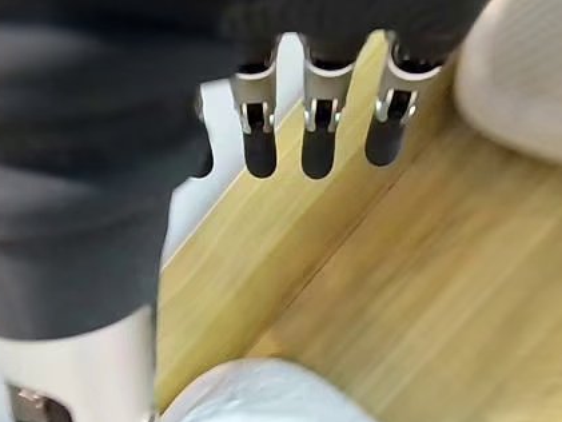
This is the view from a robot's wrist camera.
Please tell me the depth of the point at (16, 355) as seen from the camera. Use m. 0.065
Which has more distance from the camera: the point at (52, 200) or the point at (455, 275)? point at (455, 275)
Camera-to-point at (66, 275) range in m? 0.060
Give me the depth of the point at (34, 287). Use m. 0.059
What's the 3D distance the point at (34, 287) to the point at (92, 334) in m? 0.014
Estimate depth: the point at (92, 417). Use m. 0.075
Estimate how far from the lens the point at (92, 334) is. Use m. 0.067
how far apart the point at (92, 417) and the point at (455, 275)
Use m. 0.162
